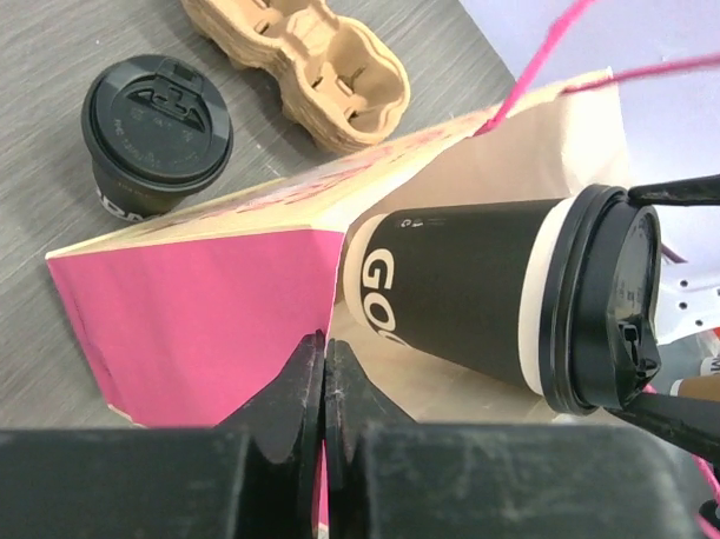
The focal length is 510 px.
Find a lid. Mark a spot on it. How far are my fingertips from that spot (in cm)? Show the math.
Where the fingertips would meet: pixel (322, 346), depth ≈ 14.9 cm
Lid: pixel (159, 118), depth ≈ 30.4 cm
Ahead = object depth - fingertip depth = 30.4 - 14.9 = 15.5 cm
Right of the fingertips ≈ -10.0 cm
Down from the fingertips ≈ -11.8 cm
Distance = √(ahead² + right² + down²) = √(15.5² + (-10.0)² + (-11.8)²) = 21.9 cm
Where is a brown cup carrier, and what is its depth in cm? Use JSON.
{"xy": [336, 70], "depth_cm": 47.9}
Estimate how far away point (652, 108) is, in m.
0.63
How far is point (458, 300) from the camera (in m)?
0.19
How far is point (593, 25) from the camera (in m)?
0.60
